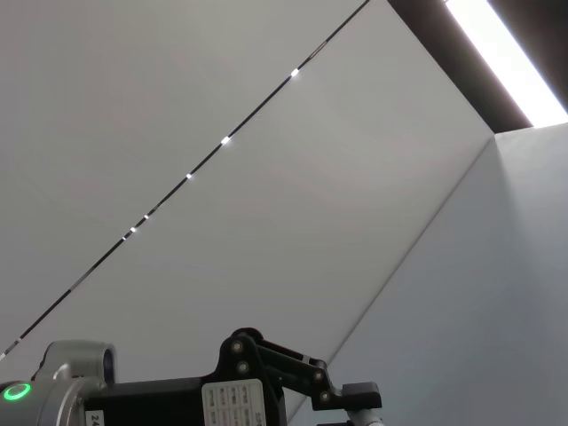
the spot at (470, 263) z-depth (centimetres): 80.6
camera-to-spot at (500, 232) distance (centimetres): 81.1
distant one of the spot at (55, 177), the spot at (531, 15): spot at (531, 15)
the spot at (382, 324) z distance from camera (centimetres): 83.5
